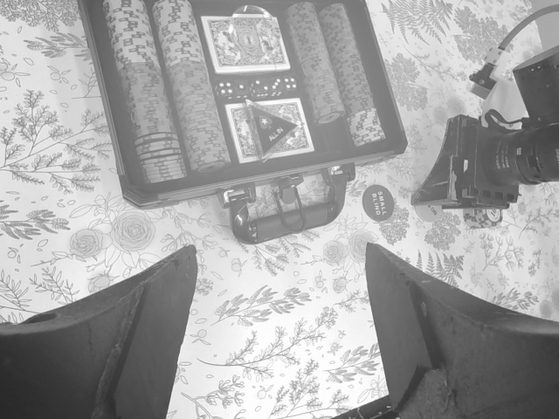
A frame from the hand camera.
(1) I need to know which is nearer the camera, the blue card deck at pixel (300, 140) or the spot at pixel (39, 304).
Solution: spot at pixel (39, 304)
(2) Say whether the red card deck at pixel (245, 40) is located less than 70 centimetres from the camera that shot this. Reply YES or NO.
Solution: YES
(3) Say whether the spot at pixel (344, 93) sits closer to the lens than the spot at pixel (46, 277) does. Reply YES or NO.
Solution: NO
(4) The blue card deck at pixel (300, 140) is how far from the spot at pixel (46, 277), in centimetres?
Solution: 27.7
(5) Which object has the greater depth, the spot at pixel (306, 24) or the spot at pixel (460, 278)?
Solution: spot at pixel (460, 278)
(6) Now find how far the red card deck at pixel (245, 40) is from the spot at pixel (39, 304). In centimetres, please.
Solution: 32.6
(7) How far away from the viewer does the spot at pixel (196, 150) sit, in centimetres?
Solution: 32.1
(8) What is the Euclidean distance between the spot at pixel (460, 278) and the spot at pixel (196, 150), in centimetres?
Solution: 39.6
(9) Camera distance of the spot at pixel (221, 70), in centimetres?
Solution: 36.2
